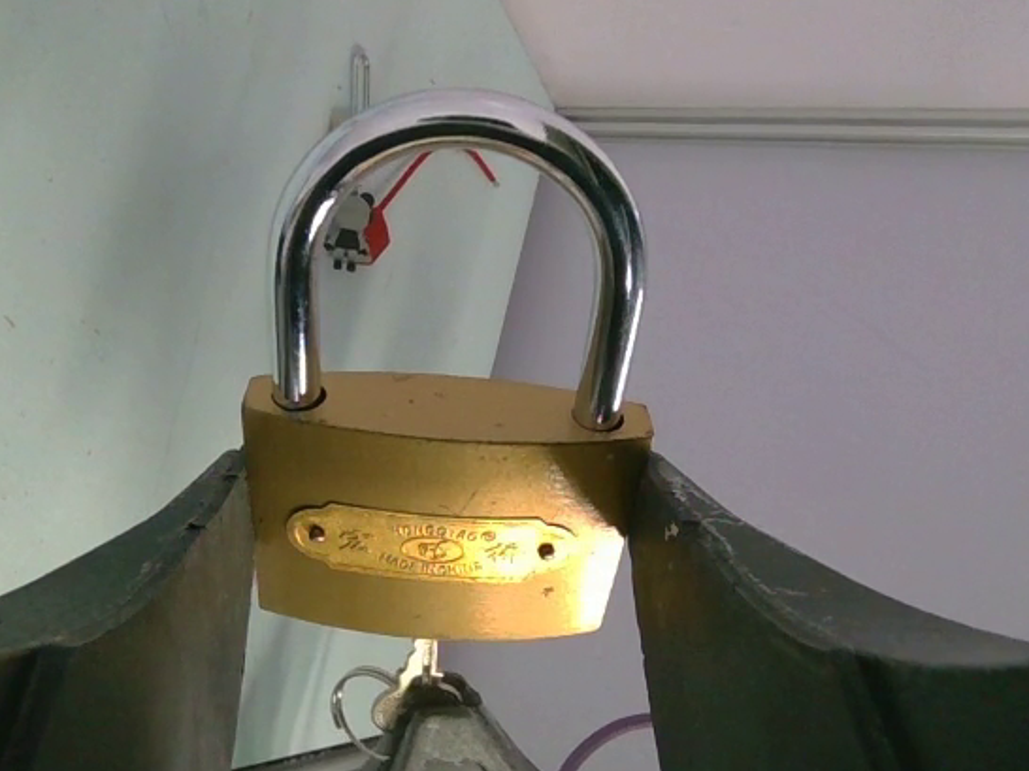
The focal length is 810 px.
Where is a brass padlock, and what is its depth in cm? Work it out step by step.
Position in the image: (445, 483)
Edges: (276, 364), (628, 364)
Apparent size = 628 - 276 = 352 px
True size: about 5.4 cm
Depth = focal length * true size / apparent size = 810 * 5.4 / 352 = 12.4 cm
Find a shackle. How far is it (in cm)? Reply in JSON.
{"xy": [434, 119], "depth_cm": 10.4}
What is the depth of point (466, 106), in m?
0.104
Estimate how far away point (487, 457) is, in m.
0.128
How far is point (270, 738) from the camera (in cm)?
61.5
